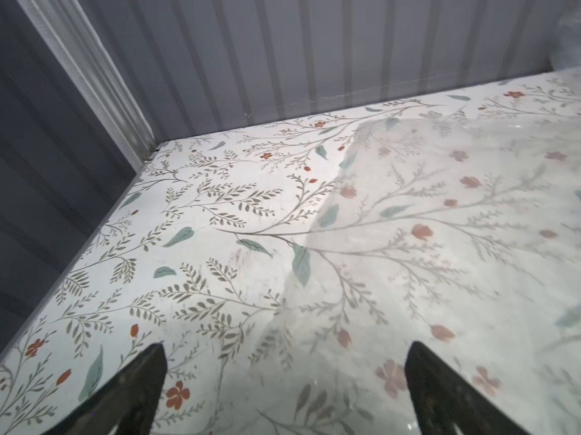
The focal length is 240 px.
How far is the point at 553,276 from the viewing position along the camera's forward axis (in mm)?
156

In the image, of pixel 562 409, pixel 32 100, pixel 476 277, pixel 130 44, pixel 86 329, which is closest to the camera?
pixel 562 409

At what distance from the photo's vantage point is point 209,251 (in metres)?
0.224

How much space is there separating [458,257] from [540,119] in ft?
0.683

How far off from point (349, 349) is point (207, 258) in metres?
0.137

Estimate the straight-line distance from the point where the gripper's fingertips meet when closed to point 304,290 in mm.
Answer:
86

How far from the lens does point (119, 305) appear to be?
0.201 meters

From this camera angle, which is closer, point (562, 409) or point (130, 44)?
point (562, 409)

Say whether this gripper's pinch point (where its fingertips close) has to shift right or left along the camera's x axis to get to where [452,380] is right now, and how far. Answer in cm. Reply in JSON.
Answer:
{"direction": "right", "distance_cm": 5.1}

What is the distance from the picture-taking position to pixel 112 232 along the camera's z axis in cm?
27.0

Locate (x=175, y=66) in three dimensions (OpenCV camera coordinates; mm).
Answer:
(-181, -223, 380)

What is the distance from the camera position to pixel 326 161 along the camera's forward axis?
0.284 m

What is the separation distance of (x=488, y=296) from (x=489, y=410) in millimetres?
116

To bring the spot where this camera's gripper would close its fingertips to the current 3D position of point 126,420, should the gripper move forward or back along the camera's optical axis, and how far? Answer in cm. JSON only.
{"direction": "back", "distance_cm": 2.0}

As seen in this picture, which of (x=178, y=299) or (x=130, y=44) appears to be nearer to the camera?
(x=178, y=299)

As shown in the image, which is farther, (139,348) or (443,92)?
(443,92)

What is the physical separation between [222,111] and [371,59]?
252 mm

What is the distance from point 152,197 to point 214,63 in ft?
0.722

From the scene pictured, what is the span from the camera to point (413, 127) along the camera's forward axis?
0.979ft

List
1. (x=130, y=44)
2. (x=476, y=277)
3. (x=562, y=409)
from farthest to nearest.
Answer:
(x=130, y=44)
(x=476, y=277)
(x=562, y=409)

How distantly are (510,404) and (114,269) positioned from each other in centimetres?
30.0

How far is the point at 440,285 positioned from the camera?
165mm

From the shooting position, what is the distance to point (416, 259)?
0.181 m

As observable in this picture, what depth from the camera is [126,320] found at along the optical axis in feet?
0.626

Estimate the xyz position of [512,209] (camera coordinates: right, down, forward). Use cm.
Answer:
(17.3, -0.6, 19.4)

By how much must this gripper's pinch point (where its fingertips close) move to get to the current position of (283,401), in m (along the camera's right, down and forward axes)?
(-0.002, 0.047, 0.042)

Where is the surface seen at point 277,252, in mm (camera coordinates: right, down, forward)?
(-11, 28, 209)
